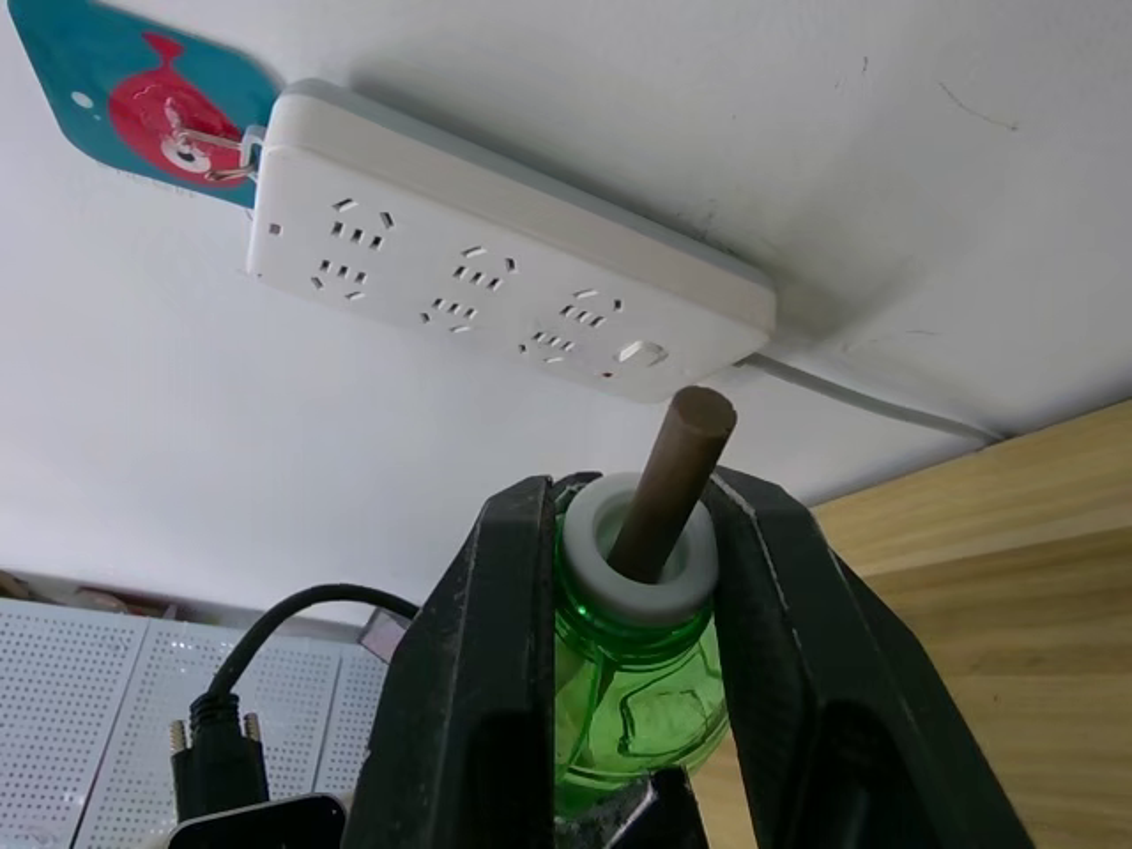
Suppose you tipped the photo onto its side so its top edge faced right. Which of the bottle at [639, 676] or the power strip would sit nearer the right edge?
1: the power strip 2: the bottle
1
Taking min over x of the image's centre point and the power strip, which would be picked, the centre or the object?
1: the centre 2: the object
2
If a reach ended at the bottle at [639, 676] instead of the power strip, which way must the arm go to fix it, left or right?
1: right 2: left
2
Using a depth slice that isolates whichever of the white cap at [665, 602] and the power strip is nearer, would the slice contain the power strip?
1: no 2: yes
1
Suppose scene points in front of the lens get negative z values. Which object's z is the minimum of the two, the bottle at [639, 676] or the power strip?
1: the power strip 2: the bottle
1
